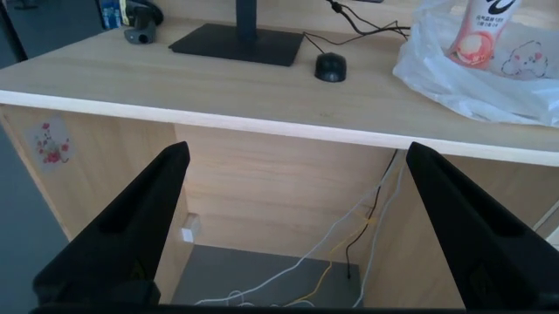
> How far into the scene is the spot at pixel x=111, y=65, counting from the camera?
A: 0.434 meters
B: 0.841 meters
A
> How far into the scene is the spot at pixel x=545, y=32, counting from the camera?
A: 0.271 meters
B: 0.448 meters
B
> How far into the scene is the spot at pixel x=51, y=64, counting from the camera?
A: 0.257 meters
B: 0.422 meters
B
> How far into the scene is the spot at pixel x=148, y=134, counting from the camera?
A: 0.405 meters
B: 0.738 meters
B
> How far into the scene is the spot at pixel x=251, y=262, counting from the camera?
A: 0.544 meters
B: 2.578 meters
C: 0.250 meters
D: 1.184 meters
D
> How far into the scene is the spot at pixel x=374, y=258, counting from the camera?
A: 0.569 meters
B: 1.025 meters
B
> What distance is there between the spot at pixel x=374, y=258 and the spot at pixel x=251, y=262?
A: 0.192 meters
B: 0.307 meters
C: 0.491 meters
C
